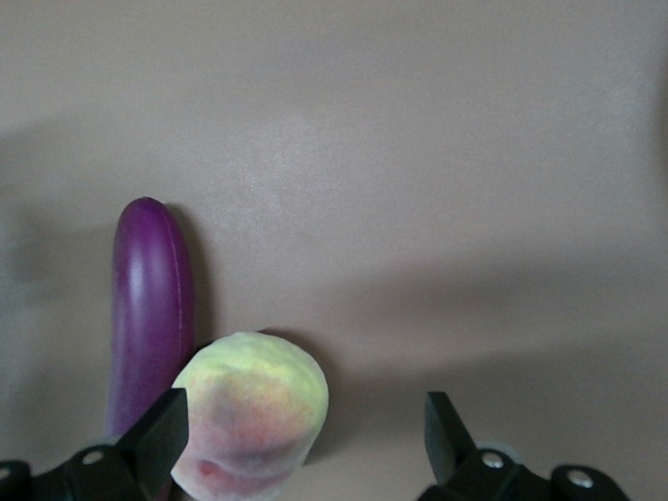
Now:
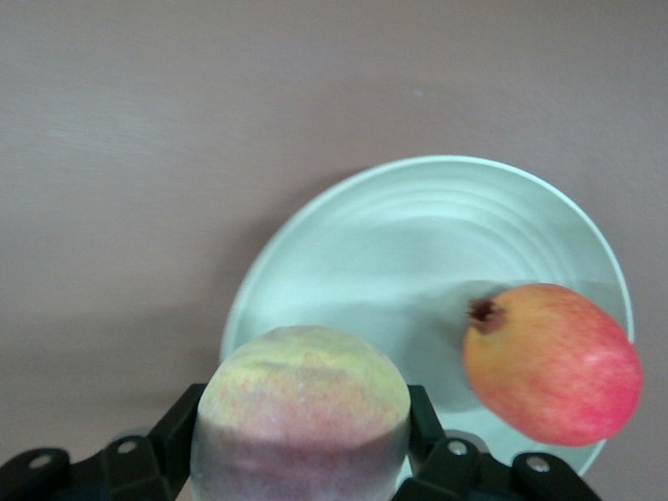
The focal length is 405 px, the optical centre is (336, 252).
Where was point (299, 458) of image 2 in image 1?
moved
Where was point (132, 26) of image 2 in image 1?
out of view
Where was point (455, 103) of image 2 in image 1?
out of view
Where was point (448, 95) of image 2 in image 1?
out of view
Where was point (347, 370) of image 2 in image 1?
moved
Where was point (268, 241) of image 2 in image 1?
out of view
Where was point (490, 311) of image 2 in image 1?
out of view
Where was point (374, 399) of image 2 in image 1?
moved
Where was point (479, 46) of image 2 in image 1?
out of view
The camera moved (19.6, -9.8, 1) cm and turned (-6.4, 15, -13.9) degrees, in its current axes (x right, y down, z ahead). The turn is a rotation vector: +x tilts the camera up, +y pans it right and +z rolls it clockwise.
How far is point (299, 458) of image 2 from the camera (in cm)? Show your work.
In image 1: it moved, so can't triangulate
Depth by eye ≈ 11.8 cm
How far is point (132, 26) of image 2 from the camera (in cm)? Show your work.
In image 1: out of view, so can't triangulate
Depth by eye ≈ 19.9 cm
